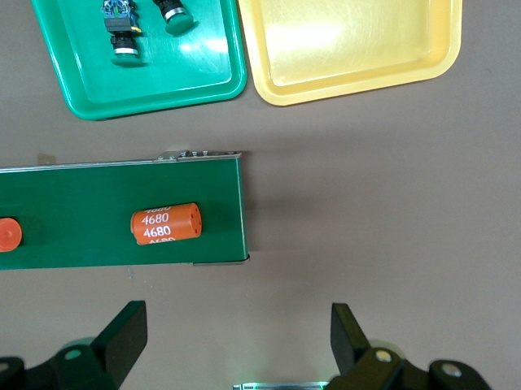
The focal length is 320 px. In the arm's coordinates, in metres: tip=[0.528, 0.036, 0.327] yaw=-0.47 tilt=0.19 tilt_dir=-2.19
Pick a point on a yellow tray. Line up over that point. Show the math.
Yellow tray: at (313, 50)
Spot straight below the gripper: (259, 170)
Gap right in the picture ≈ 0.077 m
Gap up in the picture ≈ 0.167 m
Picture right, in the arm's axes = (cos(yaw), sin(yaw)) = (cos(-0.47), sin(-0.47)) = (0.892, -0.453)
Picture up, in the arm's axes = (-sin(yaw), cos(yaw)) = (0.453, 0.892)
Move = gap right × picture right + gap up × picture up = 0.077 × (0.892, -0.453) + 0.167 × (0.453, 0.892) = (0.144, 0.114) m
New position = tip + move = (0.528, 0.036) + (0.144, 0.114) = (0.672, 0.150) m
Length of the move = √(0.144² + 0.114²) = 0.184 m
Lined up before moving (within 0.02 m)? 0.184 ≥ 0.02, so no
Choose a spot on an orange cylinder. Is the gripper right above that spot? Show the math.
Orange cylinder: at (167, 223)
Spot straight below the gripper: (259, 170)
Gap right in the picture ≈ -0.116 m
Gap up in the picture ≈ -0.047 m
Picture right, in the arm's axes = (cos(yaw), sin(yaw)) = (cos(-0.47), sin(-0.47)) = (0.892, -0.453)
Picture up, in the arm's axes = (-sin(yaw), cos(yaw)) = (0.453, 0.892)
Move = gap right × picture right + gap up × picture up = -0.116 × (0.892, -0.453) + (-0.047) × (0.453, 0.892) = (-0.125, 0.011) m
New position = tip + move = (0.528, 0.036) + (-0.125, 0.011) = (0.403, 0.047) m
Length of the move = √((-0.125)² + 0.011²) = 0.125 m
Lined up (within 0.02 m)? 0.125 ≥ 0.02, so no
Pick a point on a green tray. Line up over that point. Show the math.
Green tray: at (73, 209)
Spot straight below the gripper: (259, 170)
Gap right in the picture ≈ -0.253 m
Gap up in the picture ≈ -0.036 m
Picture right, in the arm's axes = (cos(yaw), sin(yaw)) = (cos(-0.47), sin(-0.47)) = (0.892, -0.453)
Picture up, in the arm's axes = (-sin(yaw), cos(yaw)) = (0.453, 0.892)
Move = gap right × picture right + gap up × picture up = -0.253 × (0.892, -0.453) + (-0.036) × (0.453, 0.892) = (-0.242, 0.082) m
New position = tip + move = (0.528, 0.036) + (-0.242, 0.082) = (0.286, 0.118) m
Length of the move = √((-0.242)² + 0.082²) = 0.256 m
Lined up before moving (within 0.02 m)? 0.256 ≥ 0.02, so no
